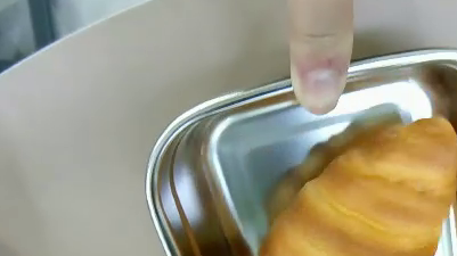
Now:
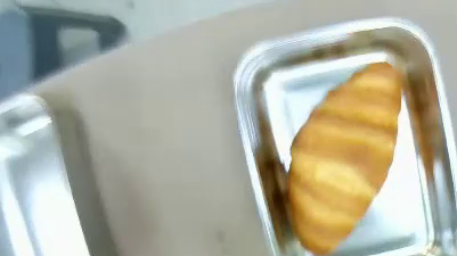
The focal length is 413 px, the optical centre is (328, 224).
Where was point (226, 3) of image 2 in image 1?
out of view
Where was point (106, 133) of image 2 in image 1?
out of view
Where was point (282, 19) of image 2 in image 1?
[228, 23]
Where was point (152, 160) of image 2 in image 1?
out of view
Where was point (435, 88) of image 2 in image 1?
out of view
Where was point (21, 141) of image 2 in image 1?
out of view
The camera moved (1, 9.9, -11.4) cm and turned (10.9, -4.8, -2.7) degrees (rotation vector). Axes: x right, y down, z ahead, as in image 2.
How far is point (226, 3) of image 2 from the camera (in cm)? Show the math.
Match in image 1: out of view, so can't triangulate
Estimated depth ~ 109.8 cm
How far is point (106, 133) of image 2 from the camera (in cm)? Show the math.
Match in image 1: out of view, so can't triangulate
Estimated depth ~ 29.8 cm
